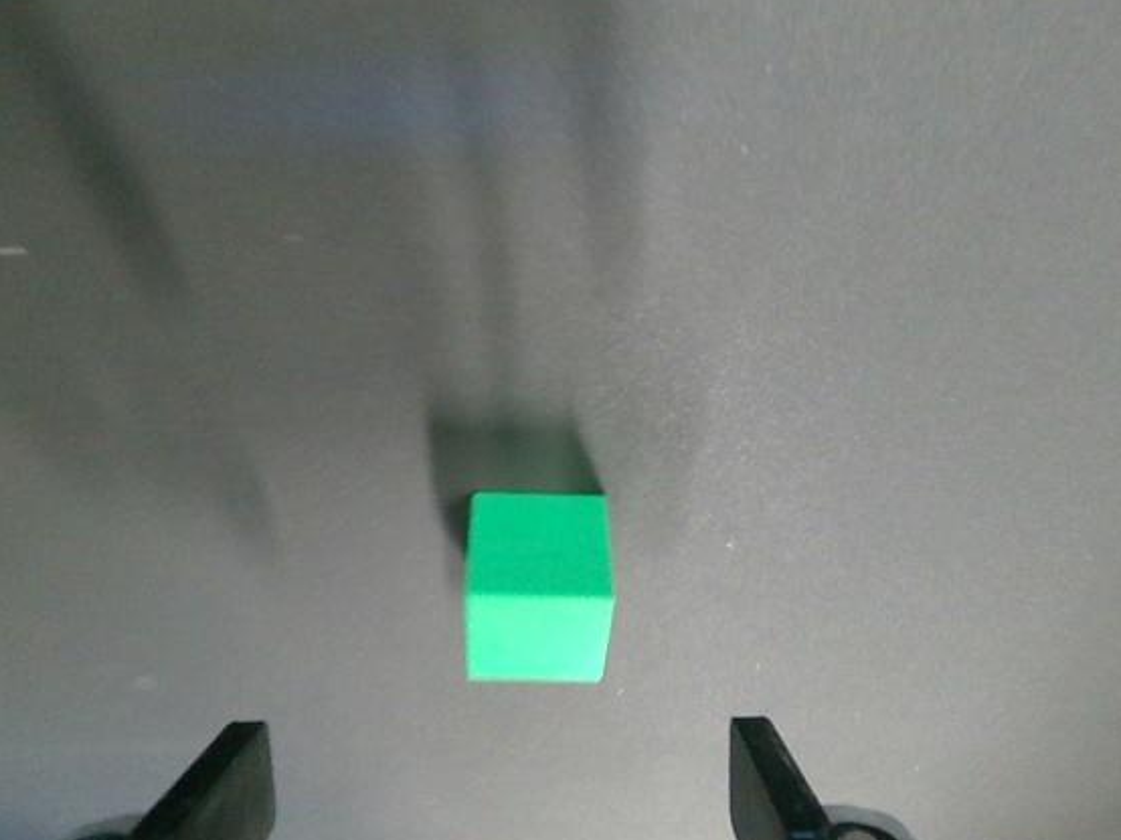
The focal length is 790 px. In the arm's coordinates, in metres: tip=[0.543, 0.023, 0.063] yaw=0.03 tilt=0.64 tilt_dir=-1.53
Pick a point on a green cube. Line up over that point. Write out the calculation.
Green cube: at (541, 585)
Going straight down, the gripper lands at: (506, 636)
Gap right in the picture ≈ 0.009 m
Gap up in the picture ≈ 0.015 m
Picture right, in the arm's axes = (cos(yaw), sin(yaw)) = (cos(0.03), sin(0.03)) = (1.000, 0.030)
Picture up, in the arm's axes = (-sin(yaw), cos(yaw)) = (-0.030, 1.000)
Move = gap right · picture right + gap up · picture up = 0.009 · (1.000, 0.030) + 0.015 · (-0.030, 1.000) = (0.009, 0.015) m
Target = tip + move = (0.543, 0.023) + (0.009, 0.015) = (0.552, 0.038) m
Distance to move = √(0.009² + 0.015²) = 0.017 m
Lined up before the move (within 0.02 m)? 0.017 < 0.02, so yes
